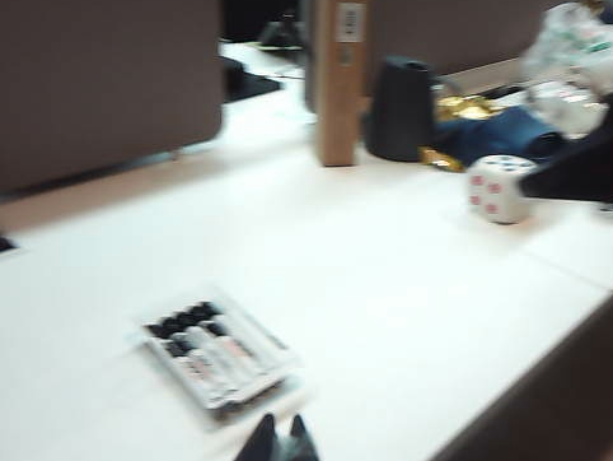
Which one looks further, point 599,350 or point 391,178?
point 599,350

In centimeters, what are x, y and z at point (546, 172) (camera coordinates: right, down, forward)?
(13.9, -3.3, 32.7)

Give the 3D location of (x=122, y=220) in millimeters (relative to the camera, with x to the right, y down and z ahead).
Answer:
(-263, -14, 847)

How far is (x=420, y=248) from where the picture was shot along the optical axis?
2.608 feet

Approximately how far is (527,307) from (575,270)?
12.5 cm

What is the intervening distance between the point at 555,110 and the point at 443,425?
0.919m

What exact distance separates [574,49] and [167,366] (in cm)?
131.6

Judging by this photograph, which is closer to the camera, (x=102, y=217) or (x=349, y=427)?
(x=349, y=427)

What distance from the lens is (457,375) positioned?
582mm

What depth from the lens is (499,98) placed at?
1.421 metres

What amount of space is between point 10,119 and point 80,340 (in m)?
0.378

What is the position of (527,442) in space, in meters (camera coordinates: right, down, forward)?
(0.540, 0.518, 1.416)

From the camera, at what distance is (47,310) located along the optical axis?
667mm

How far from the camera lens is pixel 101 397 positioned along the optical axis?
0.556 meters

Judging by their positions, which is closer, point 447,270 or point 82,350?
point 82,350

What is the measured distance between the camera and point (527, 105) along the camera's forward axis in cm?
129.7

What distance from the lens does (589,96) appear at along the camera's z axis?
121.0 centimetres

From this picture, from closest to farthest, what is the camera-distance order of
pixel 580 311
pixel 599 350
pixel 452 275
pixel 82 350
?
pixel 82 350 → pixel 580 311 → pixel 452 275 → pixel 599 350

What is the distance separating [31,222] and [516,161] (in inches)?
28.15

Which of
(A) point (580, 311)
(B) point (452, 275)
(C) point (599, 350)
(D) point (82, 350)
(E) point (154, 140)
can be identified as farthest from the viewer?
(C) point (599, 350)

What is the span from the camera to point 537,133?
0.945 metres

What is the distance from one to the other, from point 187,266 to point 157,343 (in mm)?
164

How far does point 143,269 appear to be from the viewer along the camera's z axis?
0.739 metres
